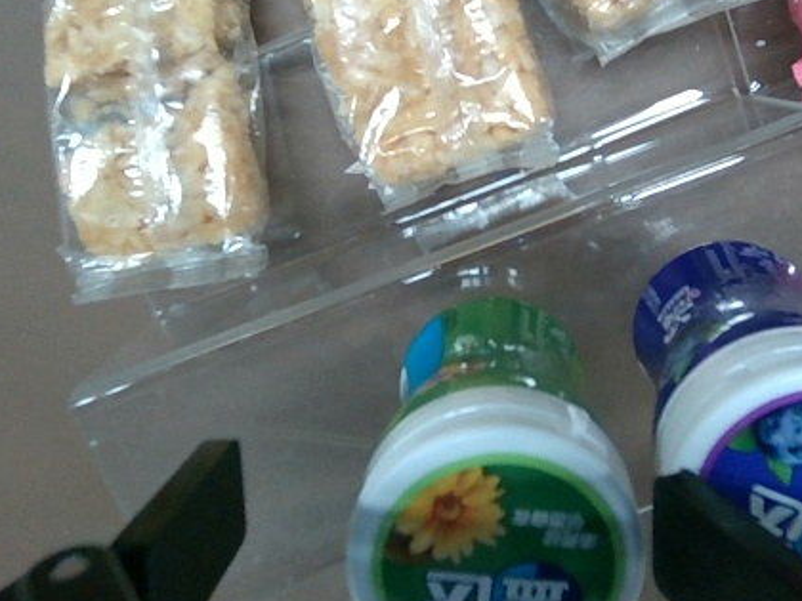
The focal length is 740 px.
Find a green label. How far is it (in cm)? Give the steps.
Position in the image: (499, 554)
Endpoints: (374, 555), (625, 550)
Size in the image = √((625 − 374)² + (555 − 550)²) = 251 px
Real size ≈ 4.5 cm
Depth = focal length × real size ÷ size in the image = 740 × 4.5 ÷ 251 = 13.3 cm
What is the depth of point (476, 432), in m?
0.131
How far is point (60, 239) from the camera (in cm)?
29.3
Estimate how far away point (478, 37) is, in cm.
23.1
